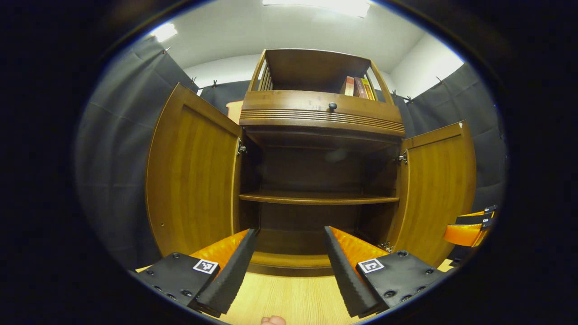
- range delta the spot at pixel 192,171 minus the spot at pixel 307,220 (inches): -20.6
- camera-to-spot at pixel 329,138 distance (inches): 17.5
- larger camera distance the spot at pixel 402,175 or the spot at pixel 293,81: spot at pixel 293,81
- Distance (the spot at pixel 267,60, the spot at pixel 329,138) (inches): 26.5
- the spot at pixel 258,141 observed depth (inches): 23.2
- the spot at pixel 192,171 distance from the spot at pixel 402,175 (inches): 22.8
